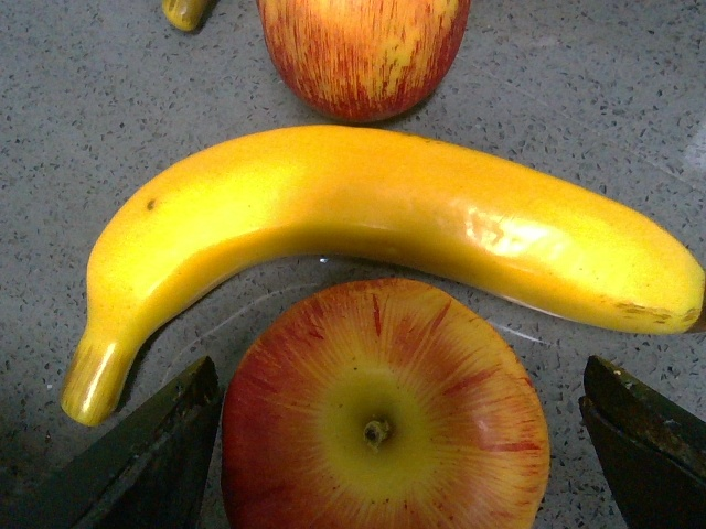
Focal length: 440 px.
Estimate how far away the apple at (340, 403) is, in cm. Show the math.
Actual size ≈ 6.1 cm
Endpoints: (224, 403), (539, 403)
Apparent size = 539 − 224 = 315 px
Depth = focal length × actual size ÷ apparent size = 440 × 6.1 ÷ 315 = 8.5 cm
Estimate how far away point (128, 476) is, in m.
0.067
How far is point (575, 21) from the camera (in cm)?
18.3
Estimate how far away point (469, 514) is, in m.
0.074
